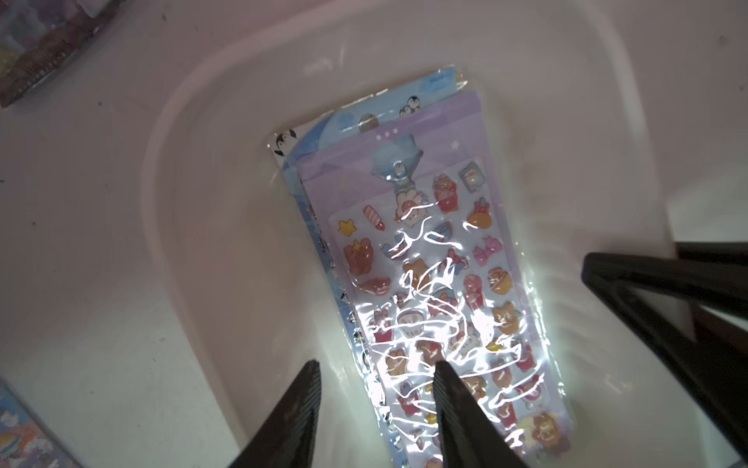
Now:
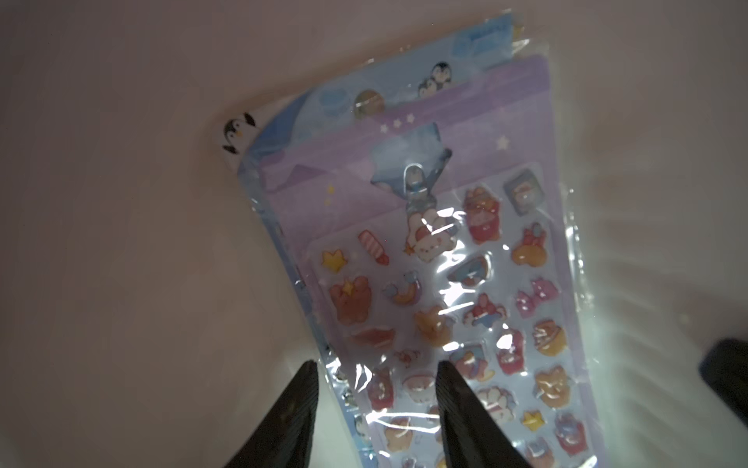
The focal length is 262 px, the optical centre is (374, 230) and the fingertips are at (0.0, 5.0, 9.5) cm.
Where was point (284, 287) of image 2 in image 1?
[311, 253]
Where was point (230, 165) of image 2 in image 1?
[278, 163]
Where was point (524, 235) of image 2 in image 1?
[475, 206]
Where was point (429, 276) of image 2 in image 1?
[412, 237]
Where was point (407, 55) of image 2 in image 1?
[391, 92]
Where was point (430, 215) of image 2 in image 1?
[411, 194]
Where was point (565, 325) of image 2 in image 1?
[510, 271]
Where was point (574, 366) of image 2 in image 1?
[519, 302]
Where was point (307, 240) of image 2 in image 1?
[329, 214]
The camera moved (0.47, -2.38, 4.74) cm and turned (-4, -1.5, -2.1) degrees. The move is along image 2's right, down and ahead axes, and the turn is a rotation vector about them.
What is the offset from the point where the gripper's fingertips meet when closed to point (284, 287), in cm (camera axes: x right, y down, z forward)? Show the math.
In image 1: (311, 253)
Lens distortion: small
Corrected for the turn = (311, 253) rotated by (4, 1.5, 2.1) degrees = (318, 232)
Disparity in y = 232 - 287 = -55 px
Pixels from centre = 232 - 230 = 2 px
Depth = (focal length * move down - pixels from centre * move ahead) / disparity = (262 * (-2.38) - 2 * 4.74) / (-55) = (-623.56 - 9.48) / (-55) = -633.04 / (-55) = 11.5 cm
Right of the camera = (x - centre x) * depth / focal length = (284 - 374) * 11.5 / 262 = -4.0 cm
Down from the camera = (y - centre y) * depth / focal length = (287 - 230) * 11.5 / 262 = 2.5 cm
From the fingertips = (right, down, depth) - fingertips = (-4.0, 2.5, 11.5) - (0.0, 5.0, 9.5) = (-4.0, -2.5, 2.0) cm
Would closing now pinch that exact spot? no
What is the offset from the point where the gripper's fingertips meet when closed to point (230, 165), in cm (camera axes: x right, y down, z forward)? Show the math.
In image 1: (278, 163)
Lens distortion: small
Corrected for the turn = (278, 163) rotated by (4, 1.5, 2.1) degrees = (287, 140)
Disparity in x = 287 - 230 = 57 px
Pixels from centre = 287 - 374 = -87 px
Depth = (focal length * move right - pixels from centre * move ahead) / disparity = (262 * 0.47 - (-87) * 4.74) / 57 = (123.14 - (-412.38)) / 57 = 535.52 / 57 = 9.4 cm
Right of the camera = (x - centre x) * depth / focal length = (230 - 374) * 9.4 / 262 = -5.2 cm
Down from the camera = (y - centre y) * depth / focal length = (165 - 230) * 9.4 / 262 = -2.3 cm
From the fingertips = (right, down, depth) - fingertips = (-5.2, -2.3, 9.4) - (0.0, 5.0, 9.5) = (-5.2, -7.3, -0.1) cm
Would closing now pinch that exact spot? no
